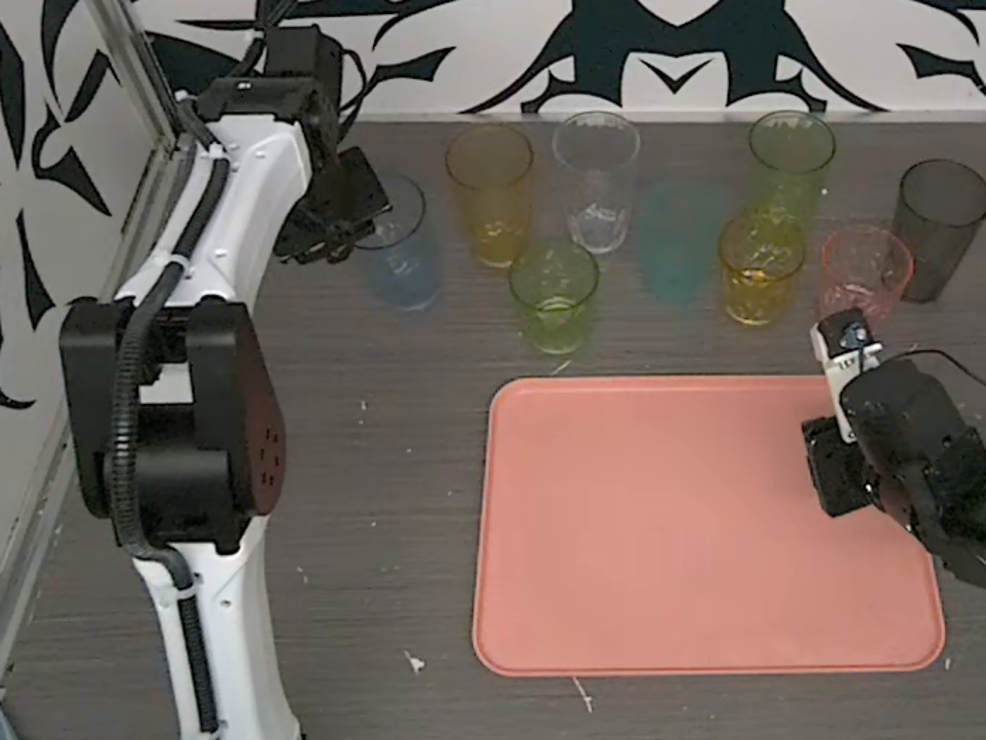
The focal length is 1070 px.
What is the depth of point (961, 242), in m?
1.007
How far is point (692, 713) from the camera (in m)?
0.831
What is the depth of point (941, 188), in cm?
99.8
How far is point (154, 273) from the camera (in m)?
0.584
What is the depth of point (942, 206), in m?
0.987
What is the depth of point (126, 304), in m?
0.573
